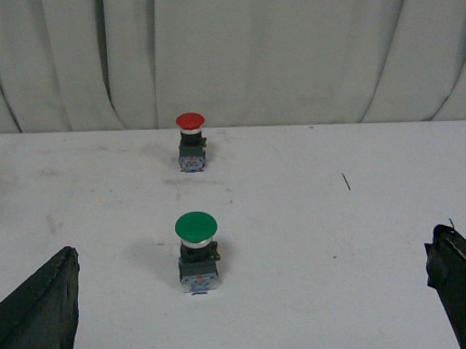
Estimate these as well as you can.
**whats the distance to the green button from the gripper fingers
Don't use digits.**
thirty centimetres

